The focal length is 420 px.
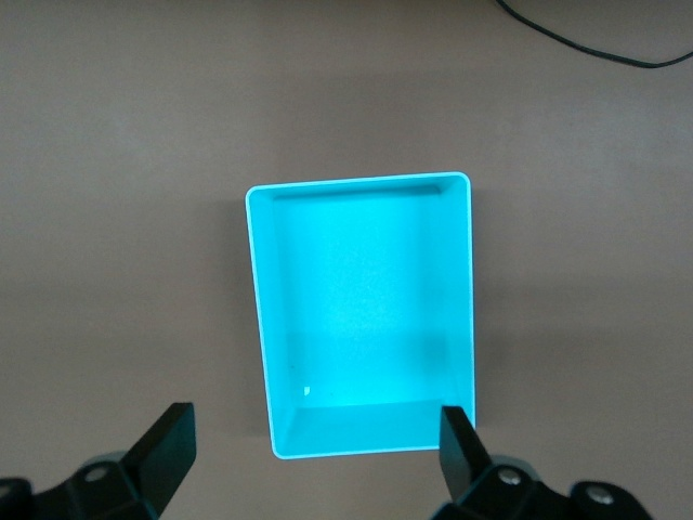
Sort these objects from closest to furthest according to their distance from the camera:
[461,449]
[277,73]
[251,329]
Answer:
[461,449]
[277,73]
[251,329]

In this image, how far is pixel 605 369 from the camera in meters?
0.583

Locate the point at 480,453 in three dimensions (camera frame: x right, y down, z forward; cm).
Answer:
(3.6, 5.3, 11.6)

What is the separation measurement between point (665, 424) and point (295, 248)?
1.912 feet

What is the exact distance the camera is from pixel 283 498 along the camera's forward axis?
61.4cm

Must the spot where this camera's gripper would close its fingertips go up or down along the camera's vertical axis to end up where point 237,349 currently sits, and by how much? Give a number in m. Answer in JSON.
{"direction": "down", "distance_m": 0.062}

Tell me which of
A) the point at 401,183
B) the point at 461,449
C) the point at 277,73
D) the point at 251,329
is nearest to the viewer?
the point at 461,449

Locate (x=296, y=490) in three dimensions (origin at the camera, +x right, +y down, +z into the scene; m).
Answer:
(-0.078, 0.336, 0.612)

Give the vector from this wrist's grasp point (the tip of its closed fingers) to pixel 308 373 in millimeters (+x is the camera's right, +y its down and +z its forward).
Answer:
(-46, 95, 416)

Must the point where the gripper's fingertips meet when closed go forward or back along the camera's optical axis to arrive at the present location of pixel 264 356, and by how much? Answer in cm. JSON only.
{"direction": "forward", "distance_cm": 30.8}

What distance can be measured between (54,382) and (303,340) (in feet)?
1.185

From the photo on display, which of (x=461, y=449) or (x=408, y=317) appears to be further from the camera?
(x=408, y=317)

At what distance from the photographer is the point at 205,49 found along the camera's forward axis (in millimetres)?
522

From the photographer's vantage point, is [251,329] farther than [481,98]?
Yes

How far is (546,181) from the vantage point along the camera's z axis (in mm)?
545

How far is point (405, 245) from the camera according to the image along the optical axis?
0.555 m

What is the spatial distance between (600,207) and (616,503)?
547 millimetres

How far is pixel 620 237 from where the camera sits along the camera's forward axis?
556mm

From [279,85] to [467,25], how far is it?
0.245 meters

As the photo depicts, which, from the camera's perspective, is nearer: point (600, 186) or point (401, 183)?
point (401, 183)

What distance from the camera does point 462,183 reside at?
447 mm

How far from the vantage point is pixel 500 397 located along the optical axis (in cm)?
58.9

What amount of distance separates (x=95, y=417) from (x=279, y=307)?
0.321 m

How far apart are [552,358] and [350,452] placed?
31.0 centimetres

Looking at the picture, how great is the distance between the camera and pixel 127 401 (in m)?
0.592

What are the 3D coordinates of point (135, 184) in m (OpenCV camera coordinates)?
(-0.280, -0.101, 0.547)

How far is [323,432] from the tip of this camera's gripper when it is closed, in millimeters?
394
